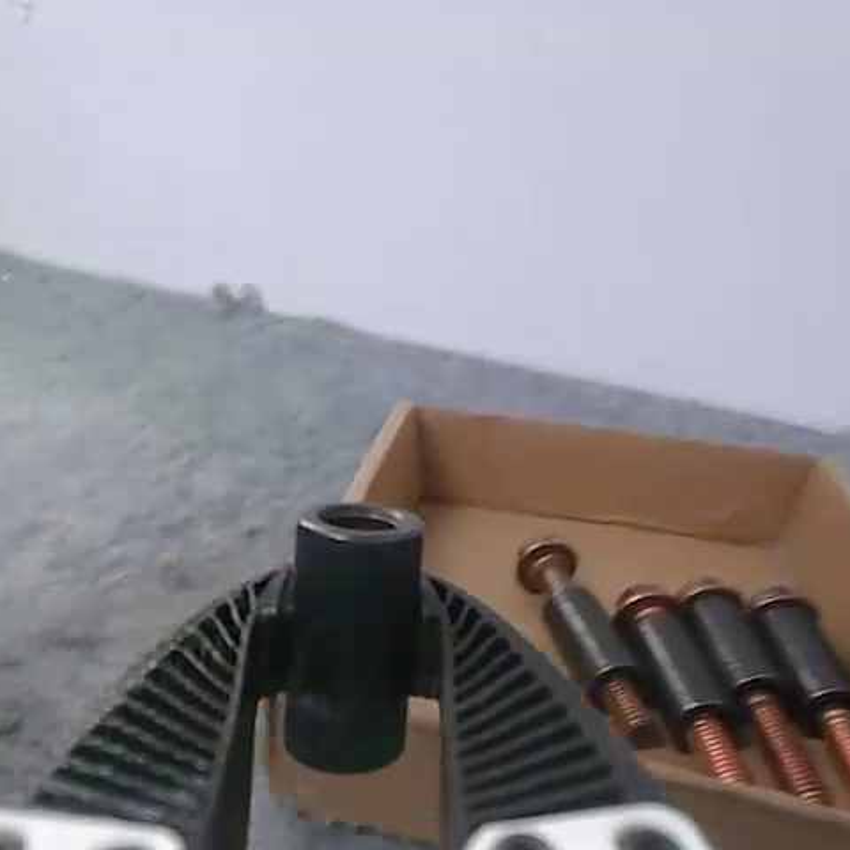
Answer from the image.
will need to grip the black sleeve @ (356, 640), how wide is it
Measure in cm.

1.9cm

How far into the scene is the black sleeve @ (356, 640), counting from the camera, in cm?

11.1cm

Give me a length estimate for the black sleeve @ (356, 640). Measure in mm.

38mm

